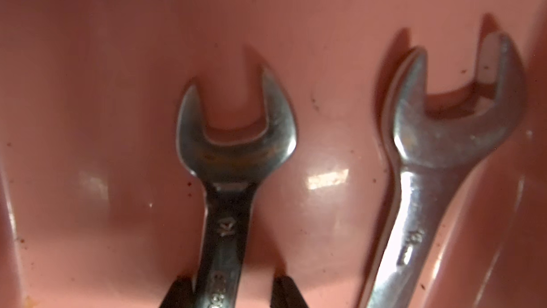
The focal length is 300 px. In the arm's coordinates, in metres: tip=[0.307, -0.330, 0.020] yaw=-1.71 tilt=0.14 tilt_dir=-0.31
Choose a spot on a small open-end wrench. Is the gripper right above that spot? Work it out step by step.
Small open-end wrench: pixel (437, 147)
Going straight down, the gripper lands at: (233, 291)
Offset right in the image ≈ 0.052 m
Offset up in the image ≈ 0.048 m
Image right, in the arm's axes = (cos(yaw), sin(yaw)) = (cos(-1.71), sin(-1.71)) = (-0.139, -0.990)
Image up, in the arm's axes = (-sin(yaw), cos(yaw)) = (0.990, -0.139)
Move = offset right × image right + offset up × image up = 0.052 × (-0.139, -0.990) + 0.048 × (0.990, -0.139) = (0.040, -0.058) m
Goal = tip + move = (0.307, -0.330) + (0.040, -0.058) = (0.347, -0.388) m
Length of the move = √(0.040² + (-0.058)²) = 0.070 m
Lined up (within 0.02 m)? 0.070 ≥ 0.02, so no
